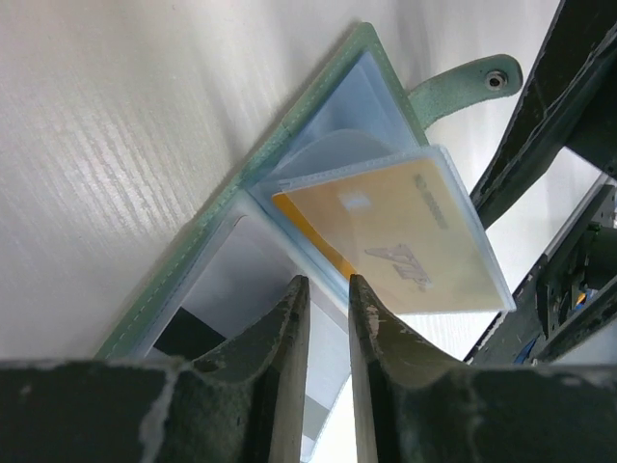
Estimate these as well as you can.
**Question:** What's the left-right separation from the fingertips to the gold credit card at pixel x=379, y=217?
**Answer:** right by 16 millimeters

